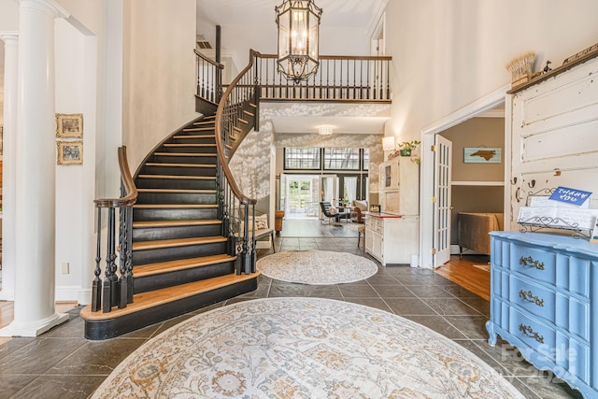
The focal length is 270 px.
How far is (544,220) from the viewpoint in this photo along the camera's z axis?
173cm

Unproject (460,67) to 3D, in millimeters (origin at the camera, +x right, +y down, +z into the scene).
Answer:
(1883, -1539, 3131)

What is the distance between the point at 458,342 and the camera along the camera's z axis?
6.58ft

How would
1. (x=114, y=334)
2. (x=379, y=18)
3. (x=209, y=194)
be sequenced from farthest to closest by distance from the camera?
(x=379, y=18) → (x=209, y=194) → (x=114, y=334)

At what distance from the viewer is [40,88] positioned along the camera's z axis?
212 centimetres

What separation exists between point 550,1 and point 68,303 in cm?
497

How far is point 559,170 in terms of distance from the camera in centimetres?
185

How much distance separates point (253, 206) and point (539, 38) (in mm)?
2950

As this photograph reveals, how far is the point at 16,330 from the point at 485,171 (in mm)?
6687

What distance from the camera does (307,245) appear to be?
6.13 meters

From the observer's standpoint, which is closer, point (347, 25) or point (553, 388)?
point (553, 388)

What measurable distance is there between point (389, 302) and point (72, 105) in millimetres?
3883

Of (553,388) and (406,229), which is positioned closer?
(553,388)

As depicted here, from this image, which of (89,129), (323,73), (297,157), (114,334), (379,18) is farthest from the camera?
(297,157)

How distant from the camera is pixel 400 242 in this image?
430 cm

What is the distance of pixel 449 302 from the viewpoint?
2.80 meters

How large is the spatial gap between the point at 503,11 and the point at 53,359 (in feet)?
15.0

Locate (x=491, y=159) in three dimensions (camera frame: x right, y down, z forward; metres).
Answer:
(3.66, -0.77, 5.11)

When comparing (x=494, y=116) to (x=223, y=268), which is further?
(x=494, y=116)

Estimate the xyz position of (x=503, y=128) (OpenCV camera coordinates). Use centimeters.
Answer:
(389, -135, 511)

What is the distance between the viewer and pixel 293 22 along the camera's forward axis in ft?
10.3

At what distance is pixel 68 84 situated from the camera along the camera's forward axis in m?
2.78

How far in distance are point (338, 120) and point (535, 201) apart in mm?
4486
